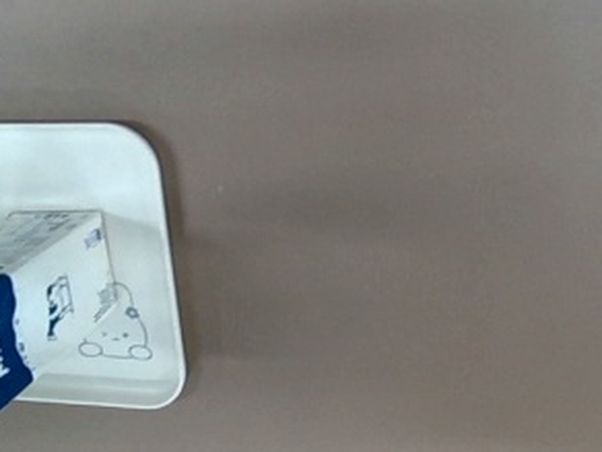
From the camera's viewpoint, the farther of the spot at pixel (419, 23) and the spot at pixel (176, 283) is the spot at pixel (176, 283).
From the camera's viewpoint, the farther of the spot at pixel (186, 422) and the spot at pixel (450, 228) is the spot at pixel (186, 422).
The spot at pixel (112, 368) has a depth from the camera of 24in.
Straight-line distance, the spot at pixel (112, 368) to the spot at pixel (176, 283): 4in.
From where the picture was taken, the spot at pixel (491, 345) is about 21in away.
